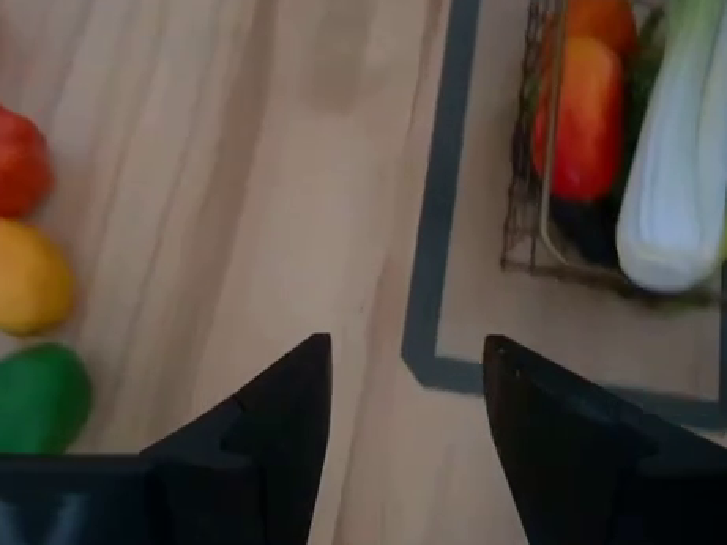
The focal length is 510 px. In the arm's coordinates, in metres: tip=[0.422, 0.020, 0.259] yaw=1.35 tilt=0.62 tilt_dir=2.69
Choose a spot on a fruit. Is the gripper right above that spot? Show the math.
Fruit: at (13, 266)
Going straight down, the gripper lands at: (325, 392)
Offset right in the picture ≈ -0.189 m
Offset up in the picture ≈ 0.069 m
Picture right, in the arm's axes = (cos(yaw), sin(yaw)) = (cos(1.35), sin(1.35)) = (0.219, 0.976)
Picture up, in the arm's axes = (-sin(yaw), cos(yaw)) = (-0.976, 0.219)
Move = offset right × picture right + offset up × picture up = -0.189 × (0.219, 0.976) + 0.069 × (-0.976, 0.219) = (-0.109, -0.169) m
Goal = tip + move = (0.422, 0.020) + (-0.109, -0.169) = (0.313, -0.149) m
Distance to move = √((-0.109)² + (-0.169)²) = 0.201 m
Lined up (within 0.02 m)? 0.201 ≥ 0.02, so no
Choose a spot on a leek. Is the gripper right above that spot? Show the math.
Leek: at (669, 232)
Going straight down, the gripper lands at: (325, 392)
Offset right in the picture ≈ 0.154 m
Offset up in the picture ≈ 0.071 m
Picture right, in the arm's axes = (cos(yaw), sin(yaw)) = (cos(1.35), sin(1.35)) = (0.219, 0.976)
Picture up, in the arm's axes = (-sin(yaw), cos(yaw)) = (-0.976, 0.219)
Move = offset right × picture right + offset up × picture up = 0.154 × (0.219, 0.976) + 0.071 × (-0.976, 0.219) = (-0.036, 0.166) m
Goal = tip + move = (0.422, 0.020) + (-0.036, 0.166) = (0.386, 0.186) m
Distance to move = √((-0.036)² + 0.166²) = 0.170 m
Lined up (within 0.02 m)? 0.170 ≥ 0.02, so no
